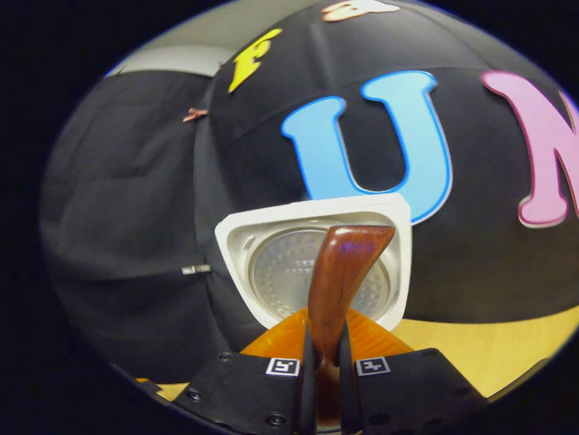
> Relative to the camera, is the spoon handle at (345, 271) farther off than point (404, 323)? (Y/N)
N
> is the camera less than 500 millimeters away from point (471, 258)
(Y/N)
Y
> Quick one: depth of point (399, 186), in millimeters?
It's about 253 millimeters away.
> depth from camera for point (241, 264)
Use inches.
8.3 inches.
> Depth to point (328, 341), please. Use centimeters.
I'd estimate 8.2 centimeters.
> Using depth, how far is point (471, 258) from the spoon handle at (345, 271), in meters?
Somewhere around 0.299 meters.
